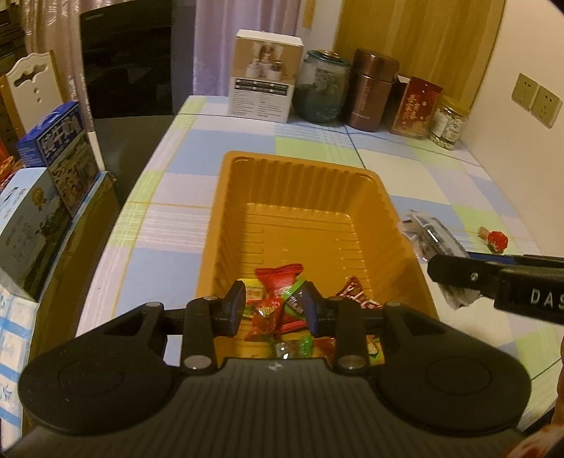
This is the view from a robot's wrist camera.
Input: Is it accurate to tell a viewer of this photo that the red snack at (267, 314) sits on the left side of the brown metal canister? Answer in JSON.
Output: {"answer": "yes"}
Input: Would a negative result for the width of the brown metal canister minus the width of the red snack indicate a calculation mistake? Answer in JSON.
Output: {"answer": "yes"}
Input: Along the image's horizontal, which way should someone push the red snack to move it toward the brown metal canister, left or right? Answer in JSON.
Output: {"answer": "right"}
Input: Is the statement that the red snack outsizes the brown metal canister in real life untrue? Answer in JSON.
Output: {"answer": "yes"}
Input: Suppose a cable pulls the red snack and the brown metal canister toward the lens at the same speed. Does the red snack arrive first? Answer in JSON.
Output: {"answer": "yes"}
Input: With view-space z negative in front of the camera, would the red snack or the brown metal canister have a z of greater magnitude? Answer the brown metal canister or the red snack. Answer in JSON.
Output: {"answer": "the brown metal canister"}
